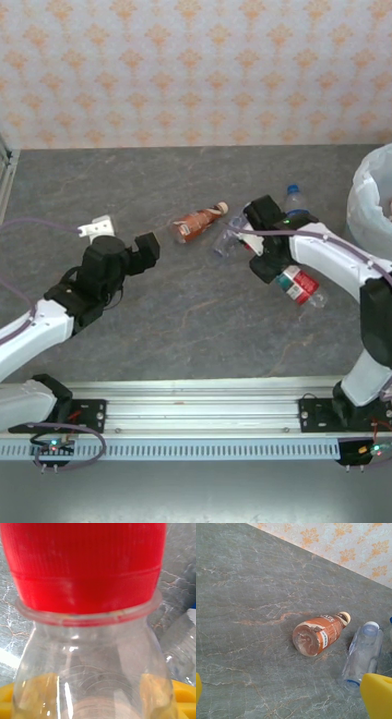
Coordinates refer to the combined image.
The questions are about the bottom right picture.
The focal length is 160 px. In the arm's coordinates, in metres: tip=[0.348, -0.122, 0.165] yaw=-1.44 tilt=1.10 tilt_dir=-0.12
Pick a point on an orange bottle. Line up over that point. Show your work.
Orange bottle: at (319, 639)
Where the gripper would land: (230, 706)
Gap right in the picture ≈ 0.108 m
Gap up in the picture ≈ 0.092 m
Picture right, in the arm's axes = (cos(yaw), sin(yaw)) = (cos(-1.44), sin(-1.44)) = (0.130, -0.991)
Picture up, in the arm's axes = (-sin(yaw), cos(yaw)) = (0.991, 0.130)
Move = gap right * picture right + gap up * picture up = 0.108 * (0.130, -0.991) + 0.092 * (0.991, 0.130) = (0.105, -0.095) m
New position = tip + move = (0.348, -0.122) + (0.105, -0.095) = (0.453, -0.217) m
Distance to move = sqrt(0.105^2 + (-0.095)^2) = 0.142 m
Lined up already (within 0.02 m)? 0.142 >= 0.02, so no
